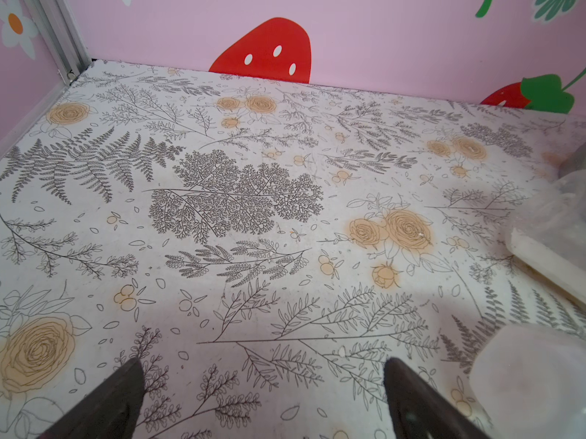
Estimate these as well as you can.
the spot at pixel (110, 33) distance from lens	33.3 centimetres
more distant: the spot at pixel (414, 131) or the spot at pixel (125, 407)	the spot at pixel (414, 131)
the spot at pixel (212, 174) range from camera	23.2 centimetres
